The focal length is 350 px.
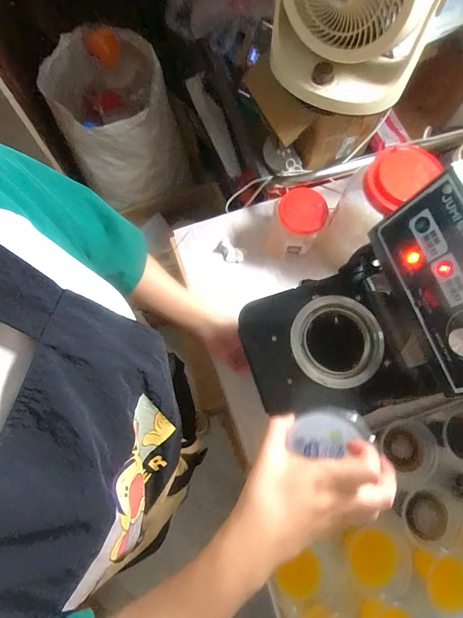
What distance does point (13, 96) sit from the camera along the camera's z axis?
0.717m

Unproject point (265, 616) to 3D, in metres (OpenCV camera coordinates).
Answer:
(0.136, 1.235, 1.391)

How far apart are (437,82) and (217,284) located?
66.3cm

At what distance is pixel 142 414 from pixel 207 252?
1.455 feet

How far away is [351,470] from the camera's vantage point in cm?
28.2

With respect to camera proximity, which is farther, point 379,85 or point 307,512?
point 379,85

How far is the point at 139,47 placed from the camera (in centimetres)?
93.3

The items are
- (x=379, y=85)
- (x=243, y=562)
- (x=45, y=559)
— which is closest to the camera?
(x=45, y=559)

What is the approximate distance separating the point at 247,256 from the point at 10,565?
600 mm

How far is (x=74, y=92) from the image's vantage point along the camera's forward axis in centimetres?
92.5

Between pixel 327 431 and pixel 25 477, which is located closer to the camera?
pixel 25 477

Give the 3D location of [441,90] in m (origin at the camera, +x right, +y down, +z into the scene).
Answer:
(0.470, -0.490, 0.776)

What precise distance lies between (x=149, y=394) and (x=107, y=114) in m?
0.913

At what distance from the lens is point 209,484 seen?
1.270m

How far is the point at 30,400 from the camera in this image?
0.236 m

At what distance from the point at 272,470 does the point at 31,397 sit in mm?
199

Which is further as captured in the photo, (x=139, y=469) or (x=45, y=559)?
(x=139, y=469)

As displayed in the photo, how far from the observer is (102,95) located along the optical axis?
0.933 metres

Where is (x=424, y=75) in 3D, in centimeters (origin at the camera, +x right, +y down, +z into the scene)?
(42.7, -51.6, 76.6)

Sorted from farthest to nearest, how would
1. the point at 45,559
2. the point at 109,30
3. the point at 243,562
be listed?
the point at 109,30
the point at 243,562
the point at 45,559

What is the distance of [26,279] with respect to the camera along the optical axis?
24.1cm

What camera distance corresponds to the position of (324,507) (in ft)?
0.918

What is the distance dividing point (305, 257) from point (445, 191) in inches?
14.63
